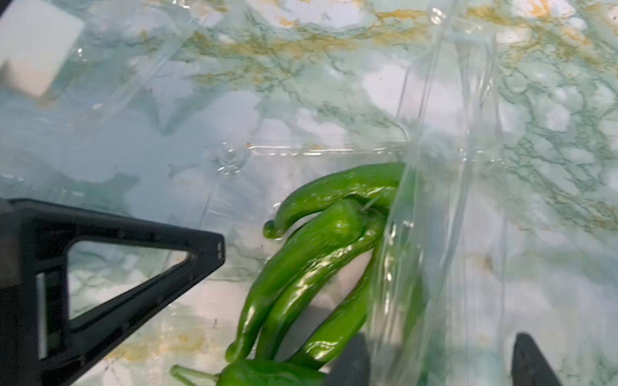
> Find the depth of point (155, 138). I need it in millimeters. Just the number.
267
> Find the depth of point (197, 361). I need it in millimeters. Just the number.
226
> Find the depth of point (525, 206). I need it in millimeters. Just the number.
192
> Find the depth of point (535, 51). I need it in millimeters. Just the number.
236
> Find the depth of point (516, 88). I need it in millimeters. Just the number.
231
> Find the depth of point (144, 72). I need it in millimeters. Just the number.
281
